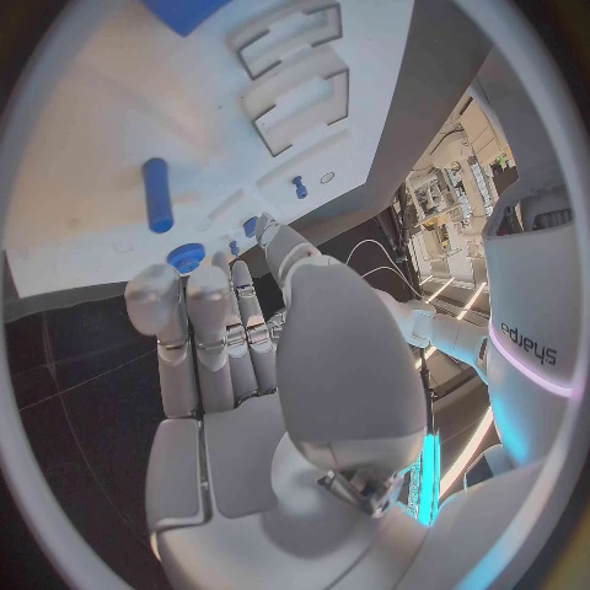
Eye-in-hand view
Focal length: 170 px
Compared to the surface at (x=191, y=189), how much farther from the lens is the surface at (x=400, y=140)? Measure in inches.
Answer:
about 1.9 inches
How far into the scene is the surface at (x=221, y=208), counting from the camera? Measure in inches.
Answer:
about 7.1 inches
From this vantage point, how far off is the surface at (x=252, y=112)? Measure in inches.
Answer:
about 3.1 inches
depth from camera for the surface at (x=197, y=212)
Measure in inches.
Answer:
about 6.4 inches
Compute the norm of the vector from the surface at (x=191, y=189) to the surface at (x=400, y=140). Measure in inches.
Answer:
about 11.2 inches
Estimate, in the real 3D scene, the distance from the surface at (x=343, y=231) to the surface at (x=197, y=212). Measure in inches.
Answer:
about 24.4 inches
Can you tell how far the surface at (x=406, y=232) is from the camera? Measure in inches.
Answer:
about 23.5 inches
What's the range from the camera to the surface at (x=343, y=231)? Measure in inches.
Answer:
about 26.2 inches
